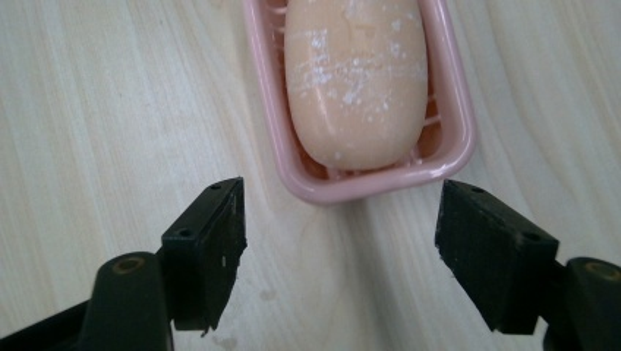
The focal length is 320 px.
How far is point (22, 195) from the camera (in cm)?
17.2
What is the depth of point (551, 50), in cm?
16.2
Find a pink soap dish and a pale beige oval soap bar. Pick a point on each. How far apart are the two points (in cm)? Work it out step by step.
Pink soap dish: pixel (322, 186), depth ~ 13.0 cm
Pale beige oval soap bar: pixel (355, 40), depth ~ 12.2 cm
Gap in the image plane ~ 5.8 cm
Depth gap = 13.0 - 12.2 = 0.8 cm
Total distance = sqrt(gap in the image plane**2 + depth gap**2) = sqrt(5.8**2 + 0.8**2) = 5.9 cm
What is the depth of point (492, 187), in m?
0.161
